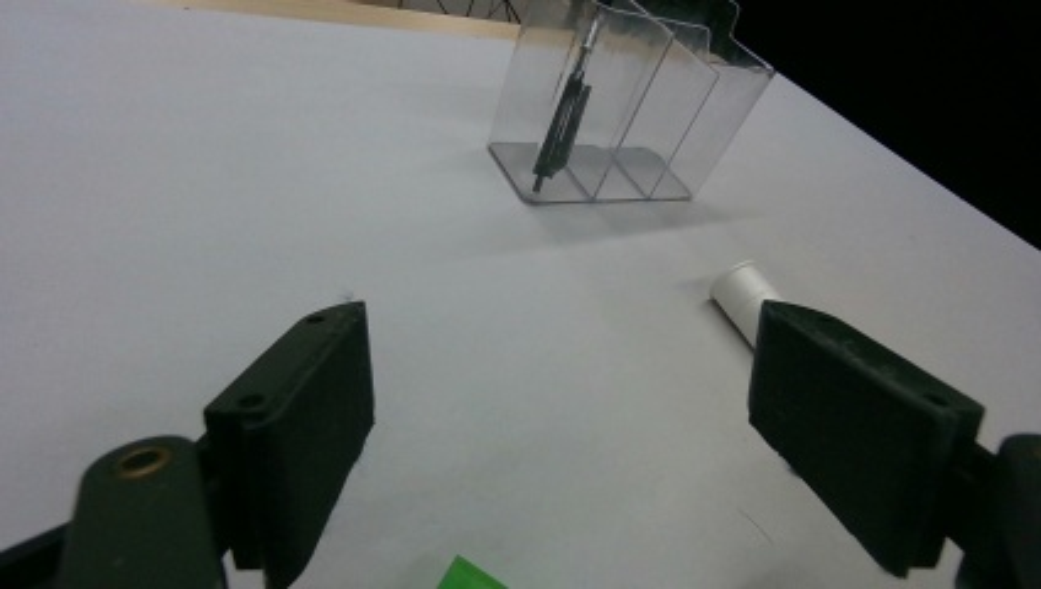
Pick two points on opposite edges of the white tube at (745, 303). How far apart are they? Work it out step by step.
Actual span ≈ 2.2 cm
Edge pixels: (730, 316), (768, 285)
Span in pixels = √((768 − 730)² + (316 − 285)²) = 49 px
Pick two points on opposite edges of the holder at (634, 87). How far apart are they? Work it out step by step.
Actual span ≈ 13.8 cm
Edge pixels: (499, 101), (754, 101)
Span in pixels = 754 − 499 = 255 px
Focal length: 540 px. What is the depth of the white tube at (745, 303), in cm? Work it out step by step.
Distance = focal length × actual span ÷ span in pixels = 540 × 2.2 ÷ 49 = 24.2 cm
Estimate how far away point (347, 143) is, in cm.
26.9
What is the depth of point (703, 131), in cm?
28.9
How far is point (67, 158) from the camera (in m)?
0.205
